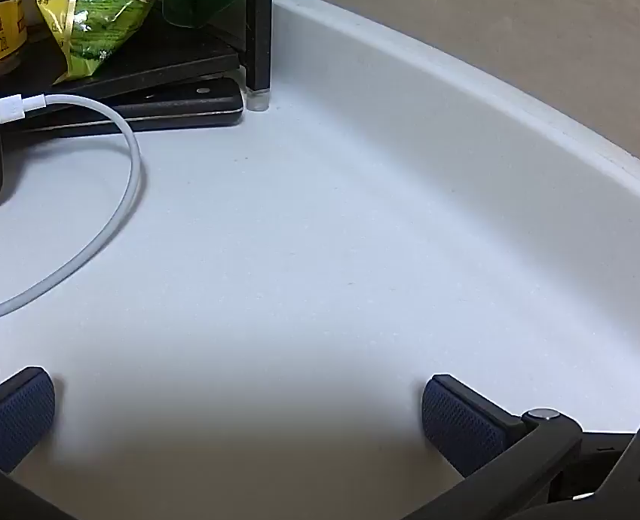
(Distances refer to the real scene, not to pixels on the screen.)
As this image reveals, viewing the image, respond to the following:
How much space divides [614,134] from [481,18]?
7.3 centimetres

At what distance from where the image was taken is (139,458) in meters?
0.119

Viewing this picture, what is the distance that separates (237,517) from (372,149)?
18.4 cm

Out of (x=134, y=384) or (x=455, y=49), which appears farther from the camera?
(x=455, y=49)

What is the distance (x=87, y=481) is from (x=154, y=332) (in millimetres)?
49

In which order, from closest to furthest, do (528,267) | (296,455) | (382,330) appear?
(296,455), (382,330), (528,267)

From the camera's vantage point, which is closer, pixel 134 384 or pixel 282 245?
pixel 134 384

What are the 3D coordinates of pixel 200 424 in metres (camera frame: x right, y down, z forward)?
(-0.028, 0.040, 0.129)

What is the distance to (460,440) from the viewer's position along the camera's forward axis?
0.113m

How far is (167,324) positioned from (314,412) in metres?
0.050

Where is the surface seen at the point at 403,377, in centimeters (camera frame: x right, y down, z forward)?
(2.3, 3.2, 14.7)

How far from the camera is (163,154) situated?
0.777ft

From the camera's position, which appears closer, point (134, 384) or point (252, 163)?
point (134, 384)

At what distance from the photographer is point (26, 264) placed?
17.7 centimetres

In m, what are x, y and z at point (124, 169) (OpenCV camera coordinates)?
(-0.084, -0.039, 0.226)

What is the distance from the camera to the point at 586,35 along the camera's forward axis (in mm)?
178

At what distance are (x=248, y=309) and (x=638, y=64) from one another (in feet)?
0.525

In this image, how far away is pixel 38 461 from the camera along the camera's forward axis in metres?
0.113

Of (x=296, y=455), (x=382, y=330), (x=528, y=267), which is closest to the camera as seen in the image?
(x=296, y=455)

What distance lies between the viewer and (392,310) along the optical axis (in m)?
0.166

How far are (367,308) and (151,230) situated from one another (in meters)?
0.085

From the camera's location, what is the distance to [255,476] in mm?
120

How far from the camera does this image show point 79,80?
0.222 meters
